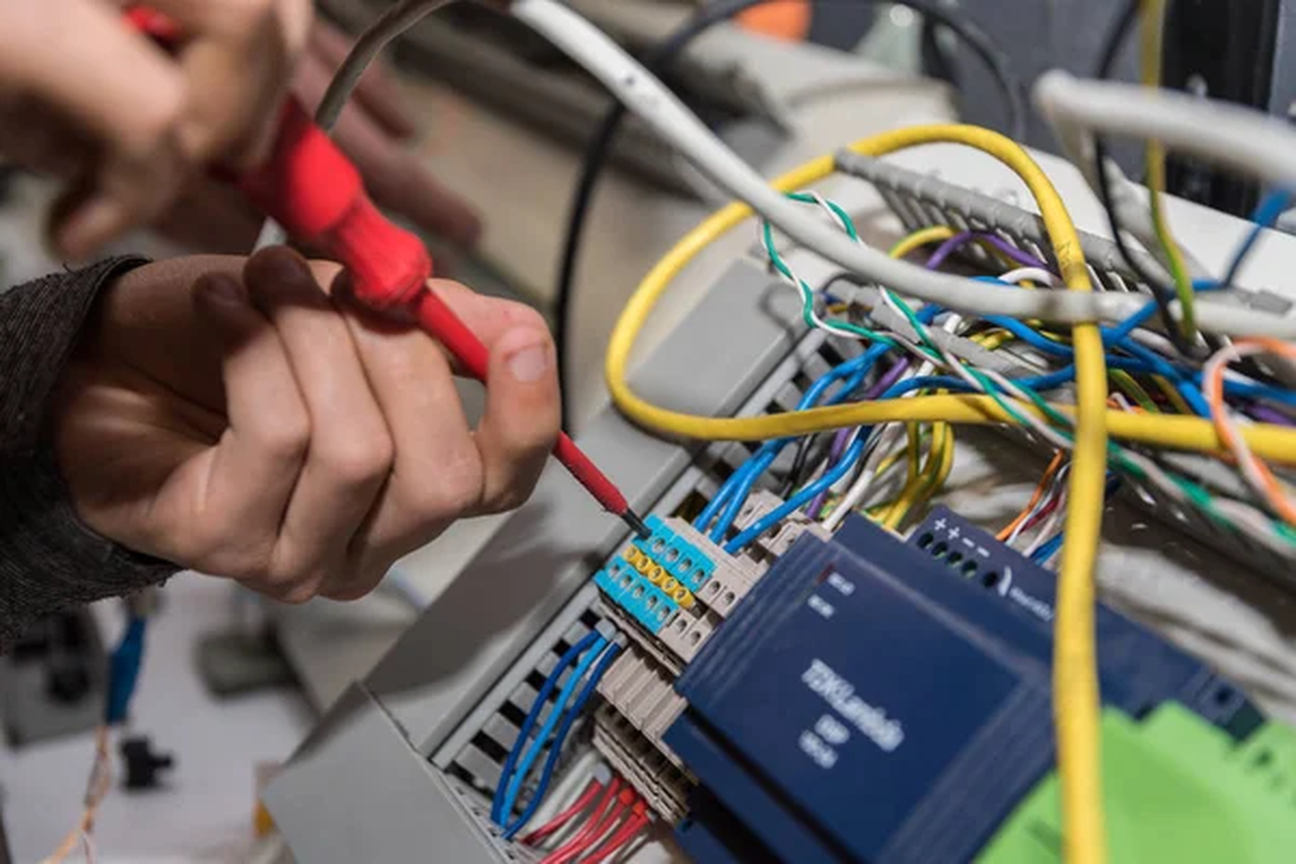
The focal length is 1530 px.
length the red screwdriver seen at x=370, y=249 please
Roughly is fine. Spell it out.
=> Eight inches.
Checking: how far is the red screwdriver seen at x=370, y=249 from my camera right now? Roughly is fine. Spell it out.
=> Sixteen inches.
